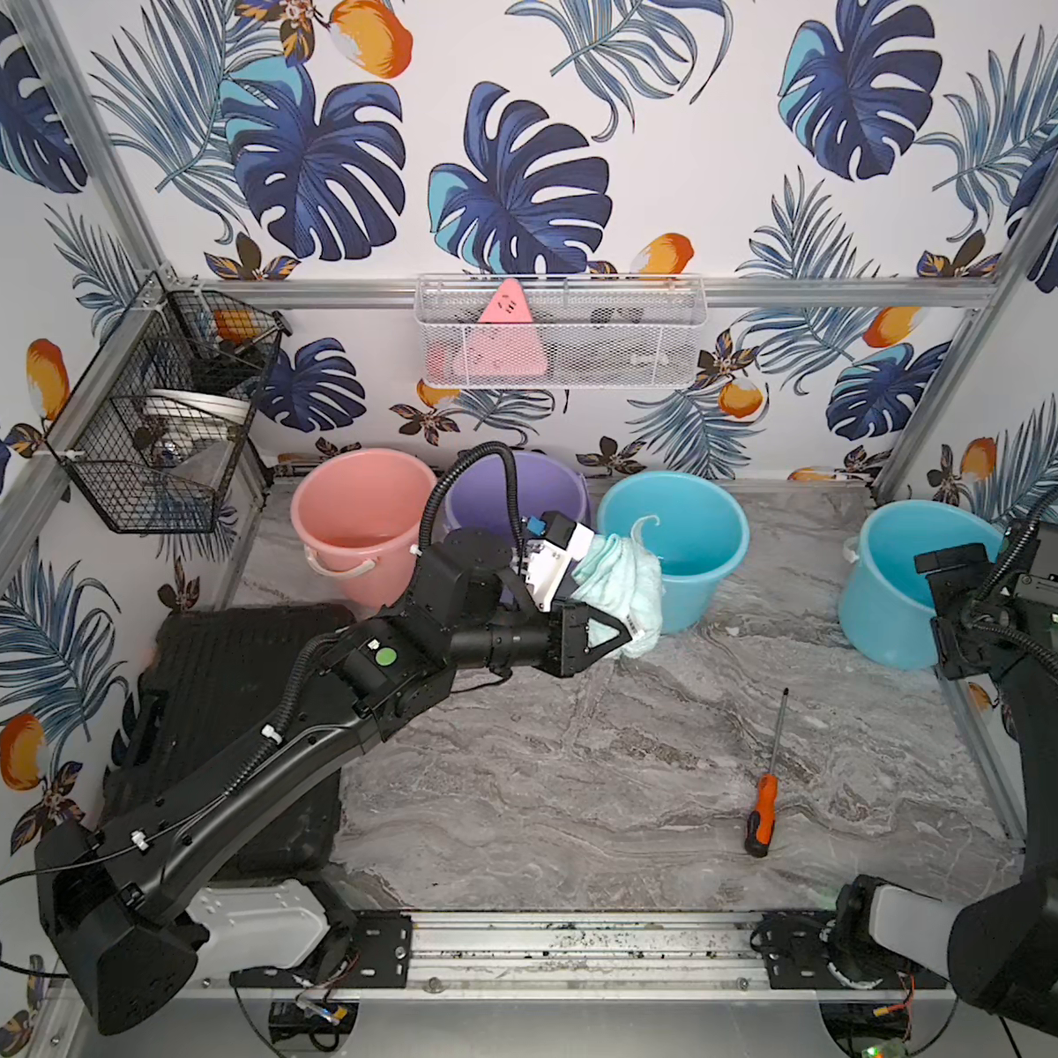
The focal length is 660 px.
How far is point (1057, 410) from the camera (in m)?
0.857
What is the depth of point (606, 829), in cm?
85.4
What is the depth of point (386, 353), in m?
1.047
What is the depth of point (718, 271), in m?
0.941
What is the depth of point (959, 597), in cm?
67.7
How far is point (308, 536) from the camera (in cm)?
92.6
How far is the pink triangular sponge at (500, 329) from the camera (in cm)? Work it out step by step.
Edges: (500, 280), (500, 378)
Physical size ≈ 13.1 cm
Size in the image = 378 - 280 = 98 px
Depth = focal length * physical size / size in the image = 660 * 13.1 / 98 = 88.2 cm
